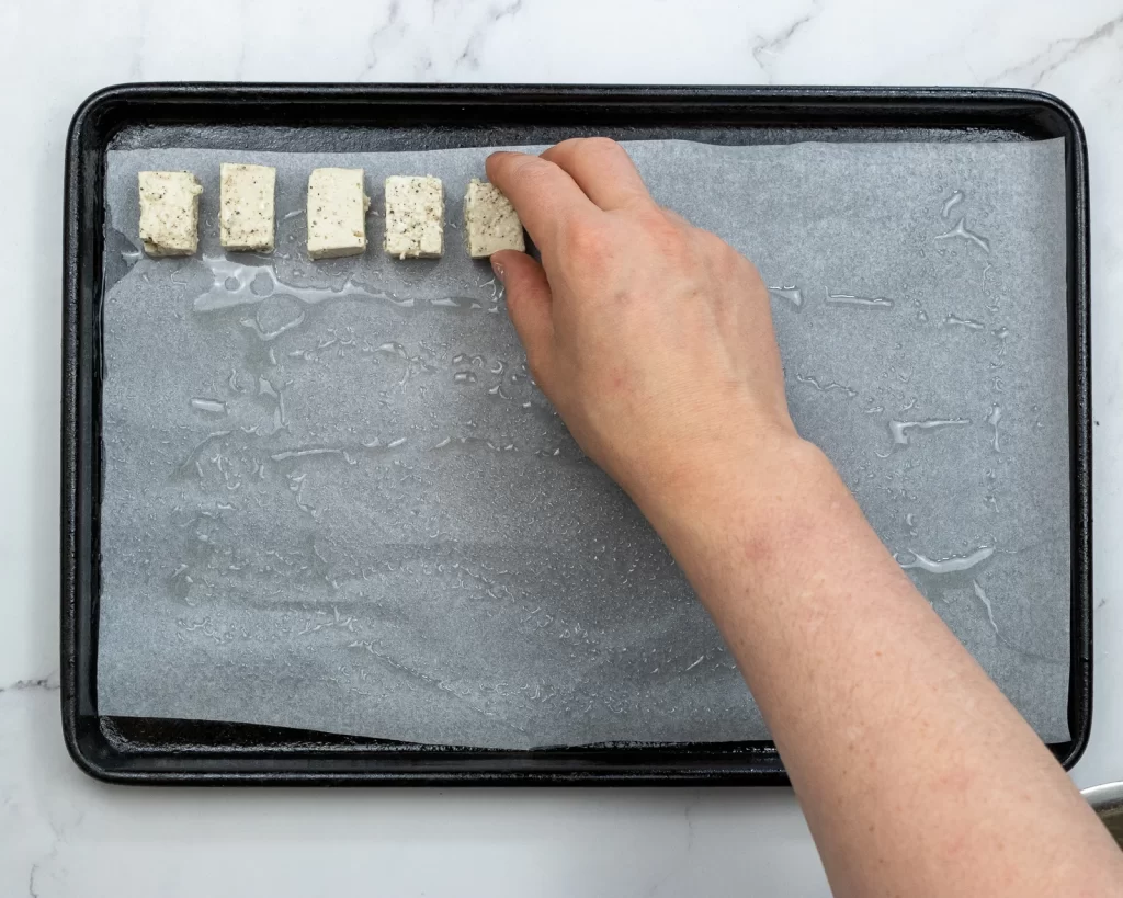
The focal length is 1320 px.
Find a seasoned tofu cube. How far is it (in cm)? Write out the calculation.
Location: (336, 214)
Endpoints: (335, 257), (338, 169)
Apparent size = sqrt((338 - 335)**2 + (257 - 169)**2) = 88 px
True size ~ 3.4 cm
Distance = focal length * true size / apparent size = 1320 * 3.4 / 88 = 51.0 cm
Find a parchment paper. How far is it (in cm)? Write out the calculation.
Location: (475, 499)
Endpoints: (104, 525), (1062, 377)
Apparent size = sqrt((1062 - 104)**2 + (525 - 377)**2) = 969 px
True size ~ 37.9 cm
Distance = focal length * true size / apparent size = 1320 * 37.9 / 969 = 51.6 cm
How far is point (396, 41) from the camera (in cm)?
54.0
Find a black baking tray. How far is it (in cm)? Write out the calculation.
Location: (454, 131)
Endpoints: (68, 538), (1082, 161)
Apparent size = sqrt((1082 - 68)**2 + (538 - 161)**2) = 1082 px
True size ~ 42.5 cm
Distance = focal length * true size / apparent size = 1320 * 42.5 / 1082 = 51.8 cm
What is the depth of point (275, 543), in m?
0.514
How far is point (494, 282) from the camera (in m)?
0.518
